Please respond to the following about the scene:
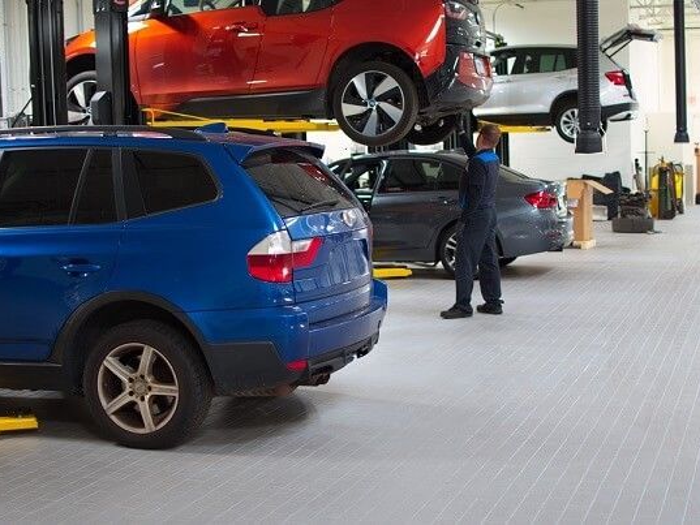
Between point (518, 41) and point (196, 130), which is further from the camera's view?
point (518, 41)

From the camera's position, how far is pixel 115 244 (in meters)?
4.90

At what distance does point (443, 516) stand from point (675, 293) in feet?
23.1

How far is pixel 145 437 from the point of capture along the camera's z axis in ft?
16.4

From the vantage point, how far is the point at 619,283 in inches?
445

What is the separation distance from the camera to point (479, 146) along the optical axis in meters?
9.01

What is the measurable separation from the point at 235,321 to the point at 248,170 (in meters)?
0.73

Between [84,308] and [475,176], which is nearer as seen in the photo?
[84,308]

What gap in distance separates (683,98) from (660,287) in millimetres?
8184

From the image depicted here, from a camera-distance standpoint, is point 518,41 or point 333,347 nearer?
point 333,347

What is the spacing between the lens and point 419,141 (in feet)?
36.3

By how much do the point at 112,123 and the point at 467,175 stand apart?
9.70 feet

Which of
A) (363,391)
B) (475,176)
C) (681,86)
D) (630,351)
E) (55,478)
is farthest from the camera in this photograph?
(681,86)

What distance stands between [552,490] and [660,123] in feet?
77.9

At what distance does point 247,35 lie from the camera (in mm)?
8737

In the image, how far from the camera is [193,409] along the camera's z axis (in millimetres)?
4875

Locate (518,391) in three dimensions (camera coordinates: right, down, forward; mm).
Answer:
(994, 763, 6174)

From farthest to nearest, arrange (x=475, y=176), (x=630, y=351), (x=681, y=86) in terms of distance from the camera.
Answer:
(x=681, y=86)
(x=475, y=176)
(x=630, y=351)

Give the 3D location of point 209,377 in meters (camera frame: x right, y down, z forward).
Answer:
(-0.67, 0.54, 4.94)

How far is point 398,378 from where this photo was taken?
21.6ft

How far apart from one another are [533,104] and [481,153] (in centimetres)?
817

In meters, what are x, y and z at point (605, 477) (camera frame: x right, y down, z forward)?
(1.10, 0.92, 4.49)

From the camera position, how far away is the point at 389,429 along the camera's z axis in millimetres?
5368
